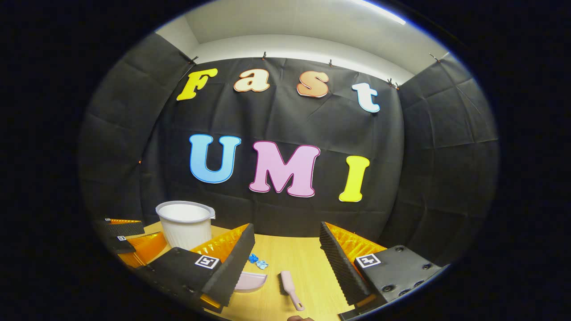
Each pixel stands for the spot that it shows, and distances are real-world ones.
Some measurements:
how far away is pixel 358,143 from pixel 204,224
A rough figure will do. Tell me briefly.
I get 36 inches.
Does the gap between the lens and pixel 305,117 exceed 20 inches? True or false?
True
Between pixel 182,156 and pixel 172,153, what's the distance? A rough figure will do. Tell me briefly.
Around 4 inches, point to point.
